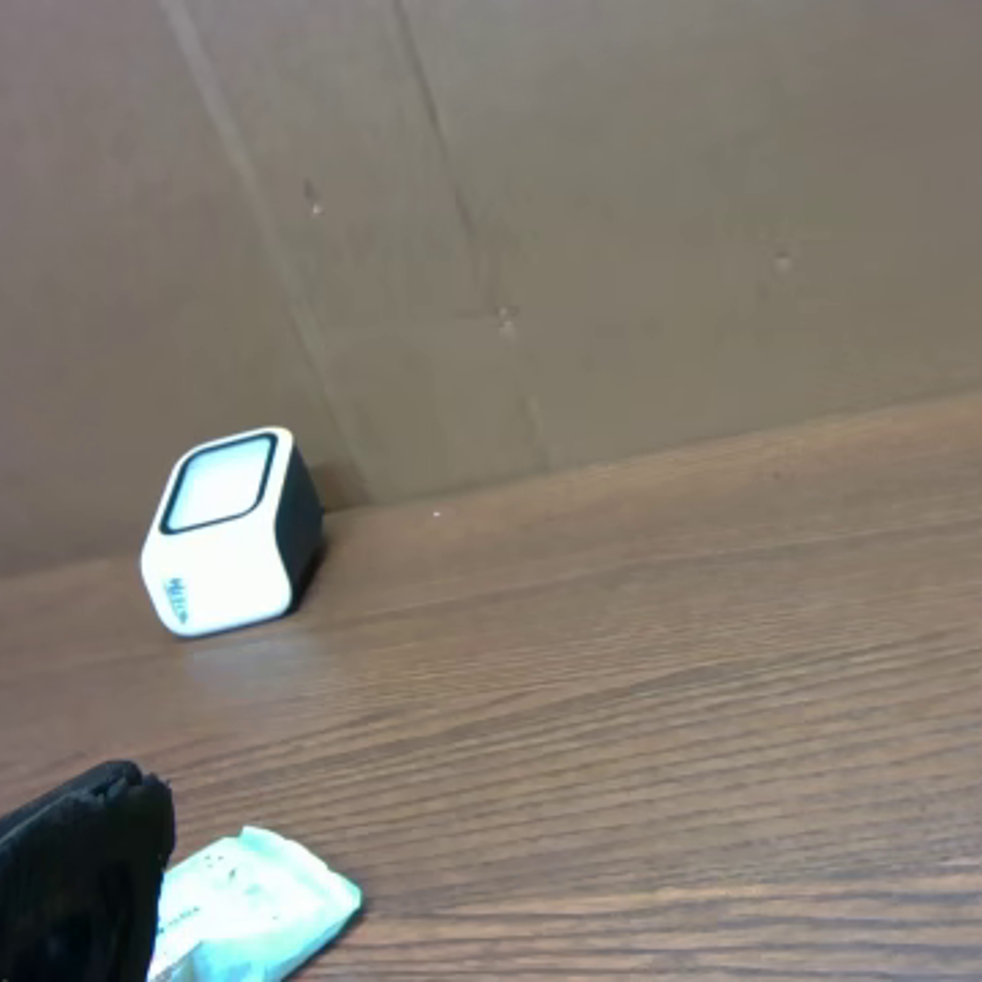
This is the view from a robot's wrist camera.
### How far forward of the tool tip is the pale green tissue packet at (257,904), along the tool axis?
The pale green tissue packet at (257,904) is 0.154 m ahead.

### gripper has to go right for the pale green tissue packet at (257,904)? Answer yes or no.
no

